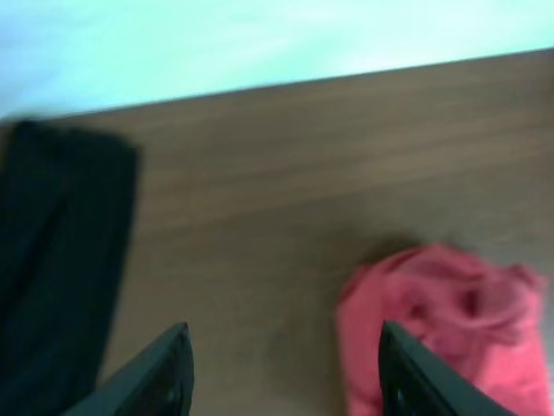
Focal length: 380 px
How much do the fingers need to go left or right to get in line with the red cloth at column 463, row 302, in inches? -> right 6.0
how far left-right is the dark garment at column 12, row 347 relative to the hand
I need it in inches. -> left 9.7
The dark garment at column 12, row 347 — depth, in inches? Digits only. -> 13.1
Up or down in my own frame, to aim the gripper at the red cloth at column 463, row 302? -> down
